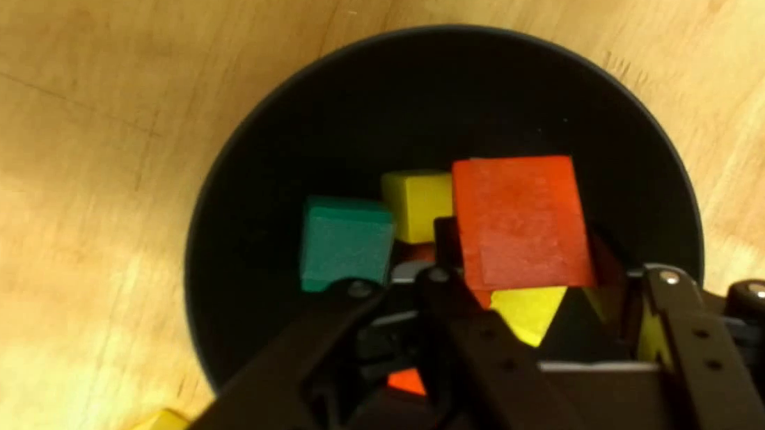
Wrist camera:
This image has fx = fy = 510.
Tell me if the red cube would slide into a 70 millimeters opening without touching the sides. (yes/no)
yes
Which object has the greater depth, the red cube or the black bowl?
black bowl
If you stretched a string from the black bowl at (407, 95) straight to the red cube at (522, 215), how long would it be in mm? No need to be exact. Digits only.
72
